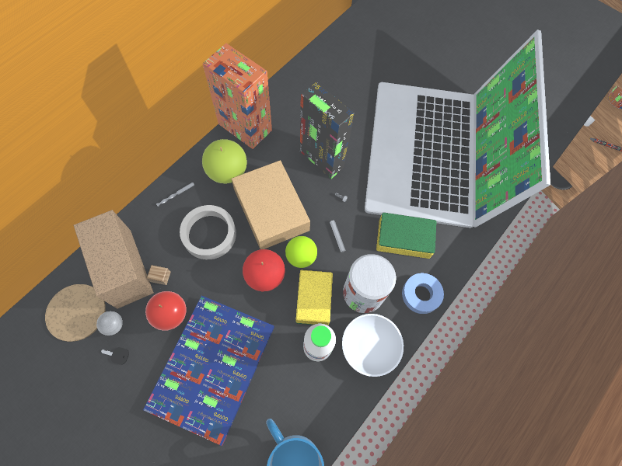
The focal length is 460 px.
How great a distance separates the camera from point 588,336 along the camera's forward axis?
748mm

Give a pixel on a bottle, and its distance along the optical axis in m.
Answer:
[319, 342], 0.673 m

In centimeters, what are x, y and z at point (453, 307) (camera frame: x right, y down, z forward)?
(51.4, 27.0, 164.7)

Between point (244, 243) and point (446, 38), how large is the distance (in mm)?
669

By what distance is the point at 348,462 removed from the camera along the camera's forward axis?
4.755 ft

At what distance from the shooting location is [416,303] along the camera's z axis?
0.795 m

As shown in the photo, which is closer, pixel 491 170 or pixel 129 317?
pixel 129 317

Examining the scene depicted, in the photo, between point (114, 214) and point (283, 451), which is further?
point (114, 214)

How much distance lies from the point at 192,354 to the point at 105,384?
0.148 m

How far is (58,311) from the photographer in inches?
30.89

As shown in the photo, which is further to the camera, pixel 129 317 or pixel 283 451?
pixel 129 317

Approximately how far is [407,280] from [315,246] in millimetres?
175

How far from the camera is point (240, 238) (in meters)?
0.849

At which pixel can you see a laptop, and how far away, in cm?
(462, 145), 92.7 cm

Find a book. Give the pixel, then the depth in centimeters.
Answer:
[210, 370], 74.7 centimeters

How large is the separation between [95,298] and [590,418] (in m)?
0.771

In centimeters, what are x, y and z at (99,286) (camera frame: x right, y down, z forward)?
(-33.0, 8.4, 71.3)

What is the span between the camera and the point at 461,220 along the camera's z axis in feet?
2.837

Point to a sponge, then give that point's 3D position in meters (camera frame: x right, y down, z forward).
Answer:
[407,235], at (0.173, 0.005, 0.825)

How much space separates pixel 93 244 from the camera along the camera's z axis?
29.08 inches

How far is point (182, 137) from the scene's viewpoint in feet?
4.285
